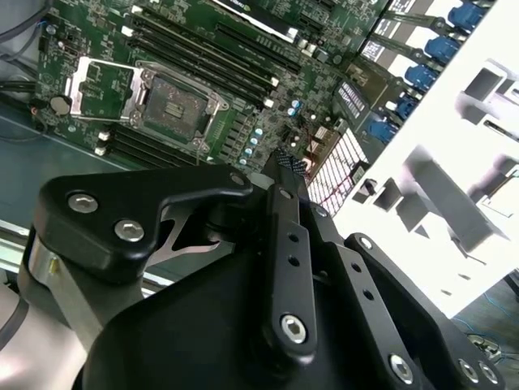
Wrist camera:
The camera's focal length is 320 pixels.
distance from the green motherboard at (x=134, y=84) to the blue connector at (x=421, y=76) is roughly 0.26 m
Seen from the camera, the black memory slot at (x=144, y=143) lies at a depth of 0.37 m.
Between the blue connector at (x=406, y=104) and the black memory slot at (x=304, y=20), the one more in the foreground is the blue connector.
